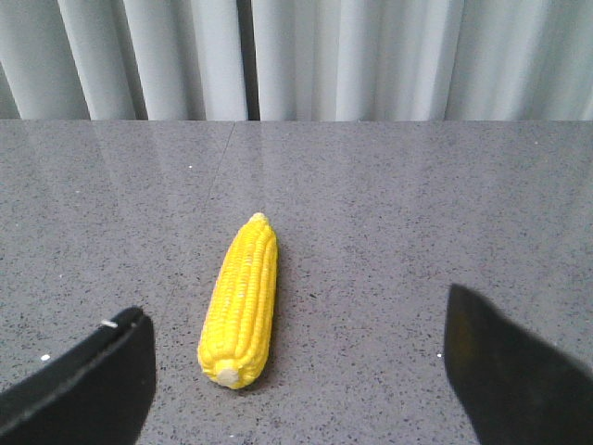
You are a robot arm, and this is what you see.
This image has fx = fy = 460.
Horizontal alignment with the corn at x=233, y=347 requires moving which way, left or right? left
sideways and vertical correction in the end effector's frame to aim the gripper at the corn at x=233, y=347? 4.3 centimeters left / 11.7 centimeters down
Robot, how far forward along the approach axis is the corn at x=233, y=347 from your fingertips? 15.0 centimeters
